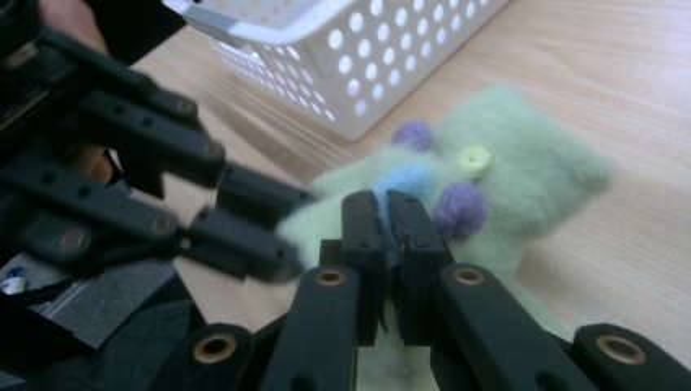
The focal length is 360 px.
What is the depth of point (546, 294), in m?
0.143
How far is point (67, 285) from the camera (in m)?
1.228
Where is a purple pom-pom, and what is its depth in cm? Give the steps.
Pixel: (458, 215)
Endpoints: (449, 238), (472, 186)
Span in the image = √((472 - 449)² + (238 - 186)²) = 57 px
Real span ≈ 1.5 cm
Distance = focal length · real span / span in the image = 360 · 1.5 / 57 = 9.5 cm
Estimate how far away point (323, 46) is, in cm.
17.3
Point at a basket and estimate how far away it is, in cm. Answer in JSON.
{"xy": [339, 54], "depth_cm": 18.3}
